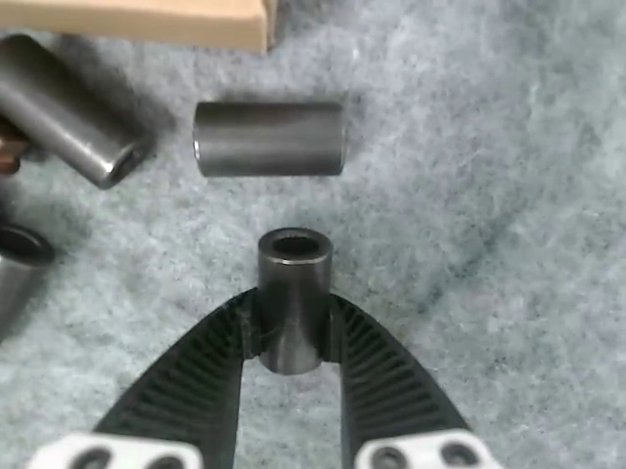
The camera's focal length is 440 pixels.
I'd like the distance from the camera to the spot at (214, 15).
Roughly 2.8 inches
How far is the spot at (8, 183) from where the picture was taken?
Roughly 4.5 inches
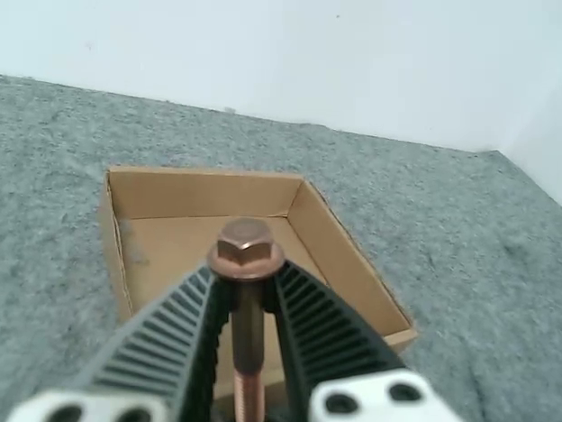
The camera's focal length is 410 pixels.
I'd like the distance from the camera to the spot at (396, 123).
Roughly 23.1 inches
How far is the spot at (78, 341) from where the picture was taken?
Roughly 8.1 inches
